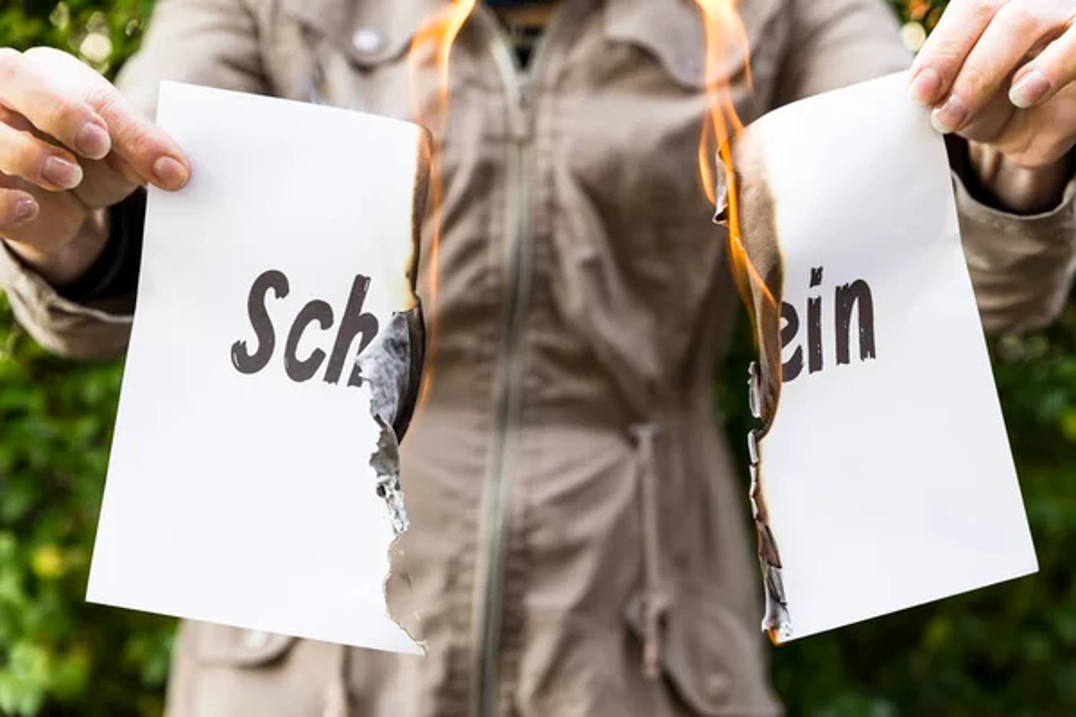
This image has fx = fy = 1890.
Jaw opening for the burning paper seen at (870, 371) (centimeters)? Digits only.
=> 10.1
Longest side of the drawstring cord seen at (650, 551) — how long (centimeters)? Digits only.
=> 13.8
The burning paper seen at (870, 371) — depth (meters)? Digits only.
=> 0.802
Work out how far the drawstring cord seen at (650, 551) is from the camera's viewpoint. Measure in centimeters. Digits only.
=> 102.4
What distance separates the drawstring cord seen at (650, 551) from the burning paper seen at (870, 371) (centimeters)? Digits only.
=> 25.6
